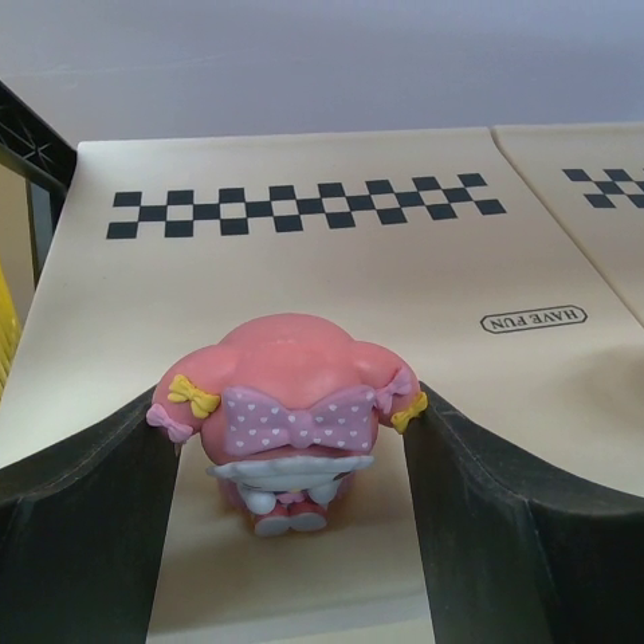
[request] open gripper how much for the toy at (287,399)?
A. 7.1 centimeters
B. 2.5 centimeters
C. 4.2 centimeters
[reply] C
